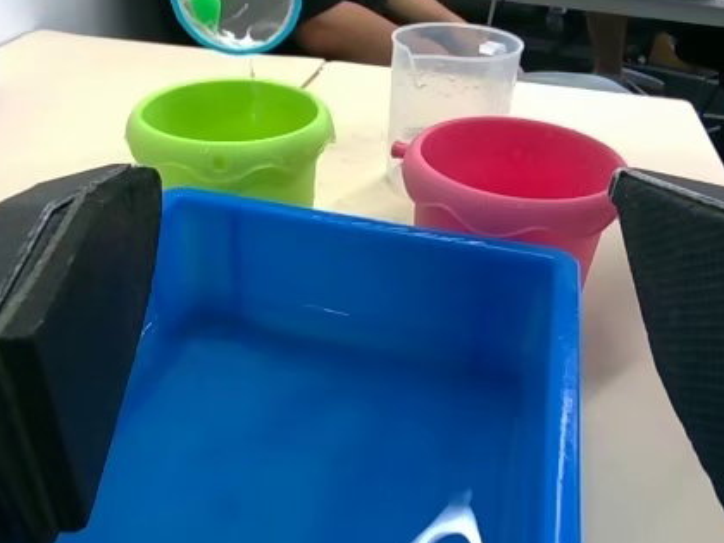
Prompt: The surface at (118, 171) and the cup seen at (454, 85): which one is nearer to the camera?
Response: surface at (118, 171)

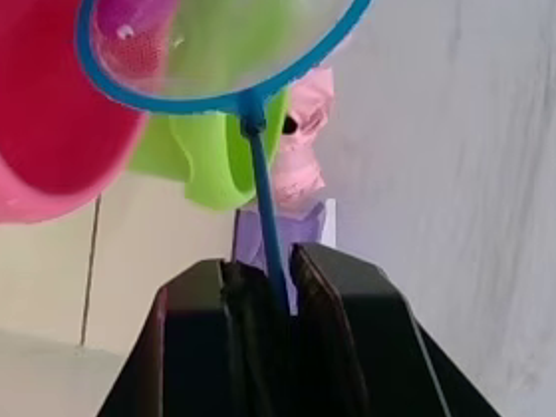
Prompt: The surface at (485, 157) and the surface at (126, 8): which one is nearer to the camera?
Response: surface at (126, 8)

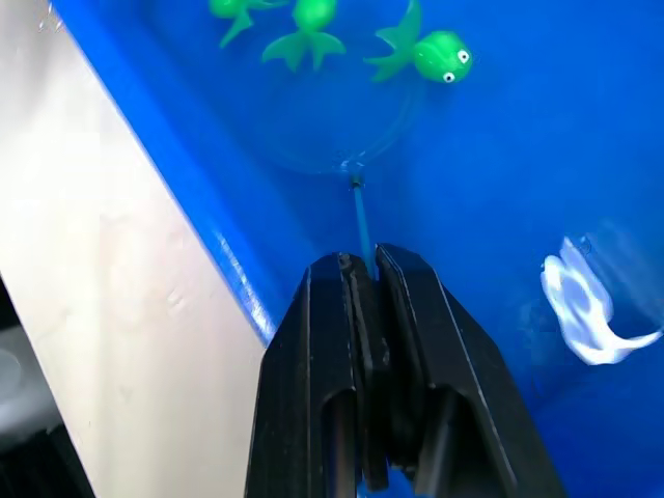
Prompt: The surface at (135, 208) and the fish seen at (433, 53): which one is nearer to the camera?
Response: fish seen at (433, 53)

